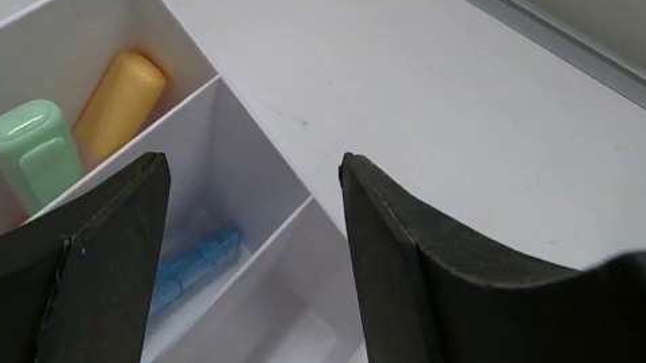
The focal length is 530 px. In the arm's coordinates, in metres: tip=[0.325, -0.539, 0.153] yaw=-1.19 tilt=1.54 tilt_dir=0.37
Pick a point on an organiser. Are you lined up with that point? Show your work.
Organiser: at (253, 348)
Going straight down, the gripper lands at: (219, 303)
Offset right in the image ≈ 0.016 m
Offset up in the image ≈ -0.019 m
Image right, in the arm's axes = (cos(yaw), sin(yaw)) = (cos(-1.19), sin(-1.19)) = (0.372, -0.928)
Image up, in the arm's axes = (-sin(yaw), cos(yaw)) = (0.928, 0.372)
Move = offset right × image right + offset up × image up = 0.016 × (0.372, -0.928) + (-0.019) × (0.928, 0.372) = (-0.012, -0.022) m
New position = tip + move = (0.325, -0.539) + (-0.012, -0.022) = (0.313, -0.561) m
Distance to move = √((-0.012)² + (-0.022)²) = 0.025 m
Lined up (within 0.02 m)? 0.025 ≥ 0.02, so no
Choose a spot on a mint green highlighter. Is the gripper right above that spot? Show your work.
Mint green highlighter: at (29, 140)
Going straight down, the gripper lands at: (219, 303)
Offset right in the image ≈ -0.065 m
Offset up in the image ≈ 0.009 m
Image right, in the arm's axes = (cos(yaw), sin(yaw)) = (cos(-1.19), sin(-1.19)) = (0.372, -0.928)
Image up, in the arm's axes = (-sin(yaw), cos(yaw)) = (0.928, 0.372)
Move = offset right × image right + offset up × image up = -0.065 × (0.372, -0.928) + 0.009 × (0.928, 0.372) = (-0.016, 0.064) m
New position = tip + move = (0.325, -0.539) + (-0.016, 0.064) = (0.309, -0.475) m
Distance to move = √((-0.016)² + 0.064²) = 0.066 m
Lined up (within 0.02 m)? 0.066 ≥ 0.02, so no
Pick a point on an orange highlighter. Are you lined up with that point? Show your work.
Orange highlighter: at (130, 86)
Going straight down, the gripper lands at: (219, 303)
Offset right in the image ≈ -0.044 m
Offset up in the image ≈ 0.053 m
Image right, in the arm's axes = (cos(yaw), sin(yaw)) = (cos(-1.19), sin(-1.19)) = (0.372, -0.928)
Image up, in the arm's axes = (-sin(yaw), cos(yaw)) = (0.928, 0.372)
Move = offset right × image right + offset up × image up = -0.044 × (0.372, -0.928) + 0.053 × (0.928, 0.372) = (0.033, 0.061) m
New position = tip + move = (0.325, -0.539) + (0.033, 0.061) = (0.358, -0.478) m
Distance to move = √(0.033² + 0.061²) = 0.069 m
Lined up (within 0.02 m)? 0.069 ≥ 0.02, so no
